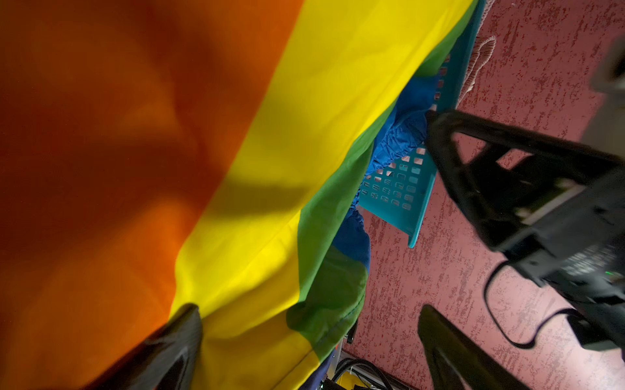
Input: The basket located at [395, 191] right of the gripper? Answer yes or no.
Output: Yes
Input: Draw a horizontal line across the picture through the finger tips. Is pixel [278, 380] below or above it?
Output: Below
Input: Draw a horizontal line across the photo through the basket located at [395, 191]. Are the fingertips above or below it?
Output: Below
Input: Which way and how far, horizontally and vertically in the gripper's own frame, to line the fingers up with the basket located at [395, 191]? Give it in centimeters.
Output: 10.9 cm to the right, then 3.2 cm down
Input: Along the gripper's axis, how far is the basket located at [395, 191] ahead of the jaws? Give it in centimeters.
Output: 18.2 cm
